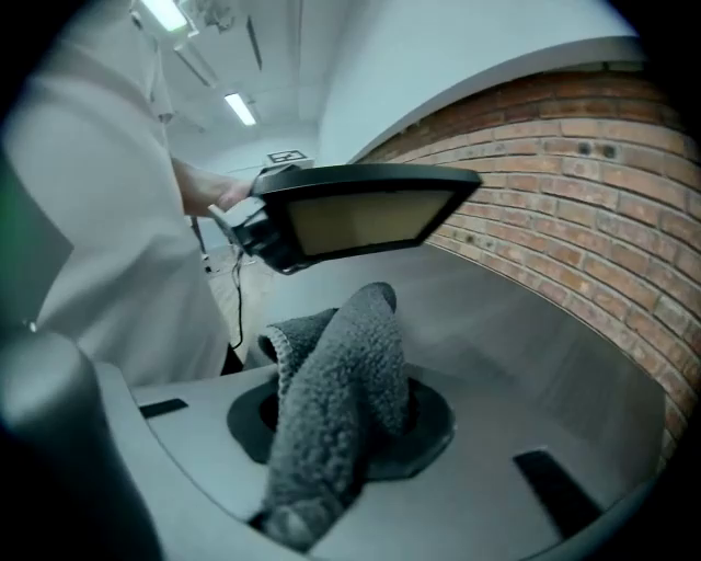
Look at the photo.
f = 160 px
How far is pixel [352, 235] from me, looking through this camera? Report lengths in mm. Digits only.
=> 169
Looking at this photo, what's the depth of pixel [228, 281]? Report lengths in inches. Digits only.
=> 101.3
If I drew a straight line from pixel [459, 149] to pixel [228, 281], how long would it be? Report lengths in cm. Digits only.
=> 338.0
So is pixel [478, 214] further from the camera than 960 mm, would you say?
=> No.
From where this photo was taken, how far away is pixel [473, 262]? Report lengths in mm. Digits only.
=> 603
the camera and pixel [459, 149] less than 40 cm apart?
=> No.
